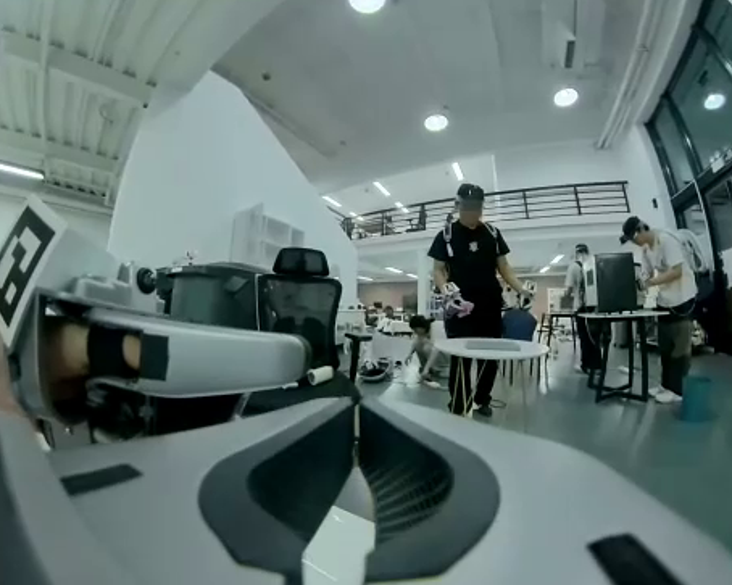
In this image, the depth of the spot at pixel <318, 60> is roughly 3.6 metres.
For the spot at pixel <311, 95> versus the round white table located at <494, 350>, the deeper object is the spot at pixel <311, 95>.
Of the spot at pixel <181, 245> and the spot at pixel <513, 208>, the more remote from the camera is the spot at pixel <513, 208>.
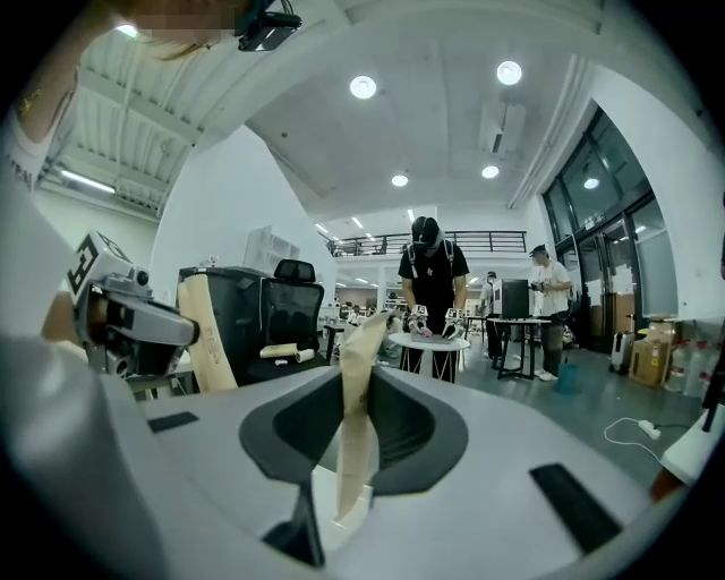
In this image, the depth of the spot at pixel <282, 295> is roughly 1.3 metres.
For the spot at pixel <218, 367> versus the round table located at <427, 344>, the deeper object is the round table located at <427, 344>.
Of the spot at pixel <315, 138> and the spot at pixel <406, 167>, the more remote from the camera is the spot at pixel <406, 167>.
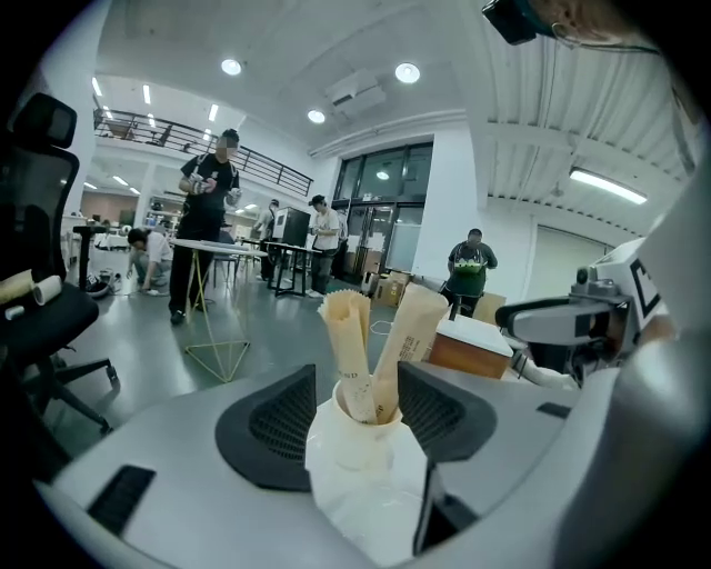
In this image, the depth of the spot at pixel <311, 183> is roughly 5.7 metres.
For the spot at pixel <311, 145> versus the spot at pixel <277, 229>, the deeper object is the spot at pixel <311, 145>.
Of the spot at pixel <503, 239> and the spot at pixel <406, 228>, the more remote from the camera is the spot at pixel <406, 228>.
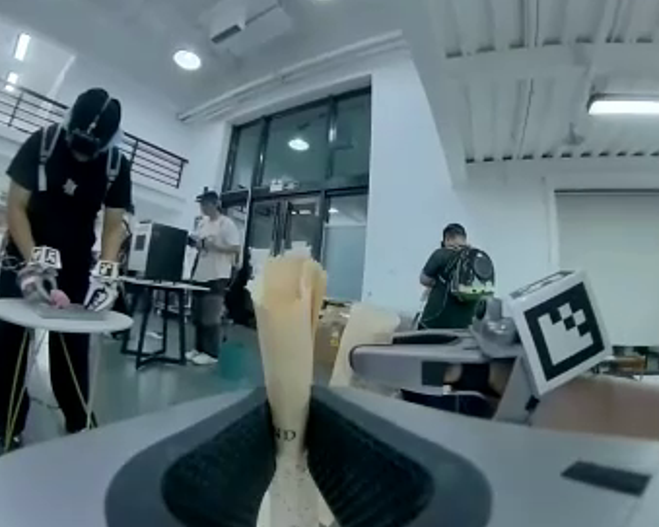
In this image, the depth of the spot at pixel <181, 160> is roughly 5.9 metres.
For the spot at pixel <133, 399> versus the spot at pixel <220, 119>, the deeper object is the spot at pixel <220, 119>.
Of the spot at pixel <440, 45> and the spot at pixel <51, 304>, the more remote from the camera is the spot at pixel <440, 45>.
